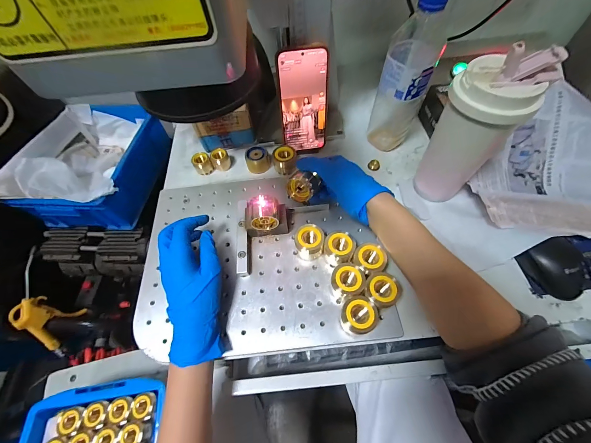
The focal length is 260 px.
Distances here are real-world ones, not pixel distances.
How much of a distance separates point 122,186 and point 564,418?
78.2cm

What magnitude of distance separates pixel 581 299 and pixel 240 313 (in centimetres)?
43.0

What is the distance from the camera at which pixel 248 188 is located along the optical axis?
437 mm

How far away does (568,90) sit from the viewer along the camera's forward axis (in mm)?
391

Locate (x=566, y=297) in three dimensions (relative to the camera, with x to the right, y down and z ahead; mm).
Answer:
(342, 97, 324)

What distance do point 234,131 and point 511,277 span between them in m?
0.488

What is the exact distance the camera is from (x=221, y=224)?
0.403 metres

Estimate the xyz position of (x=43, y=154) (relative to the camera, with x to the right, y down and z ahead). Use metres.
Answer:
(-0.654, -0.173, 0.664)

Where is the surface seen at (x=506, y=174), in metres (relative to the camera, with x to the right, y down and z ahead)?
(0.327, -0.073, 0.397)

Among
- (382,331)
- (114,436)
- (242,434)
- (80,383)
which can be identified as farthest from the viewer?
(80,383)

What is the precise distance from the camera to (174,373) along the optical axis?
0.897 ft

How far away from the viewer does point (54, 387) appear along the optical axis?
1.873 feet

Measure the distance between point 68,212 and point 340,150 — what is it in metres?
0.617

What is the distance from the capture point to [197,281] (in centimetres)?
29.9

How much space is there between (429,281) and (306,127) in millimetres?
304

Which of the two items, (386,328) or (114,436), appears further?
(114,436)

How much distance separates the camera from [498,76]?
0.877ft

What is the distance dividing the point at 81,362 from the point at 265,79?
78.0 cm

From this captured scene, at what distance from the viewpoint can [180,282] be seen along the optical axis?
298 millimetres

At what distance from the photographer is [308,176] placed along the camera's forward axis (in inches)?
14.27

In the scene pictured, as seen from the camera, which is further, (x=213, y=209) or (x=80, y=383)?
(x=80, y=383)

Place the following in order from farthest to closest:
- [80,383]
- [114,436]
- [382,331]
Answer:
[80,383] → [114,436] → [382,331]

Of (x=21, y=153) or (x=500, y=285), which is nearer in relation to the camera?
(x=500, y=285)
